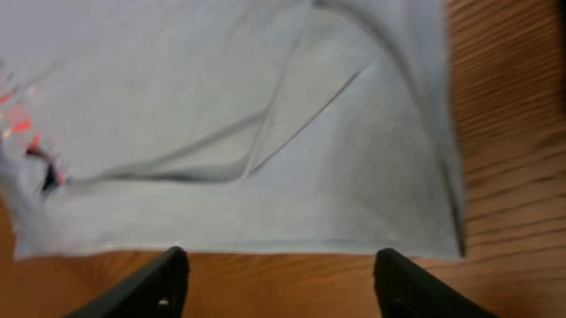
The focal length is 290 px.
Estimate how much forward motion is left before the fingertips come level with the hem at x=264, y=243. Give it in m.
0.13

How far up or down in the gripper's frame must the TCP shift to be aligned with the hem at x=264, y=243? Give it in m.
down 0.10

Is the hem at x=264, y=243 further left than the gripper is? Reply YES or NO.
YES

